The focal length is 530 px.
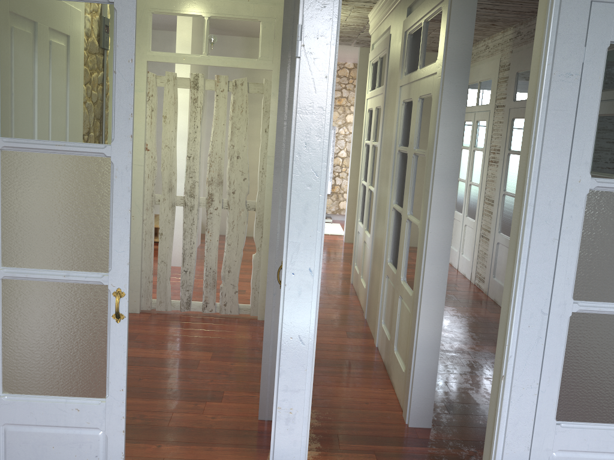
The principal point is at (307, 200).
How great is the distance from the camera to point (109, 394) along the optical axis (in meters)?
1.83

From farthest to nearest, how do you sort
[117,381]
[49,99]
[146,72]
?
[146,72], [117,381], [49,99]

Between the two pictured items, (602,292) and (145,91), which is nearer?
(602,292)

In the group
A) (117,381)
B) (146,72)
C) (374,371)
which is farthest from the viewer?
(146,72)

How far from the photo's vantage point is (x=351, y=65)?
9939mm

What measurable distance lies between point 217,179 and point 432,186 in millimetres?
2184

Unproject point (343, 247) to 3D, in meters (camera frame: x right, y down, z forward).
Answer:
(0.54, 0.70, 7.97)

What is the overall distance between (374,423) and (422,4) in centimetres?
266

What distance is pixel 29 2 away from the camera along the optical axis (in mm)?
1663

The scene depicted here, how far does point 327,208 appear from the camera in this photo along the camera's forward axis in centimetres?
1030

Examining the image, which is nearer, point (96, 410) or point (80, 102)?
point (80, 102)

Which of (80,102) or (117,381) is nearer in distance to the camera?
(80,102)

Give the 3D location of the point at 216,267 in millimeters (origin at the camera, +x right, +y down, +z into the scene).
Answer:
(-804, 594, 4700)

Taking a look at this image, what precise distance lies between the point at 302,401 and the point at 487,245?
15.6 feet

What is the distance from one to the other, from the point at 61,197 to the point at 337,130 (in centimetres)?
856

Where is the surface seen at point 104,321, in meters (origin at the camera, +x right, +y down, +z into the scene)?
(-0.69, 0.41, 1.81)

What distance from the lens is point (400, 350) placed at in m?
3.54

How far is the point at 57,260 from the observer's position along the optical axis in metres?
1.78

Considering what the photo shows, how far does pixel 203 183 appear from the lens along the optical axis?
812 centimetres

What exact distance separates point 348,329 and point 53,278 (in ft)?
10.7

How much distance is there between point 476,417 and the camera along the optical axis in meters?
3.32

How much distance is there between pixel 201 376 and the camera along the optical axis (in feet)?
11.8

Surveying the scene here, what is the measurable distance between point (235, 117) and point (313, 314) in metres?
3.00
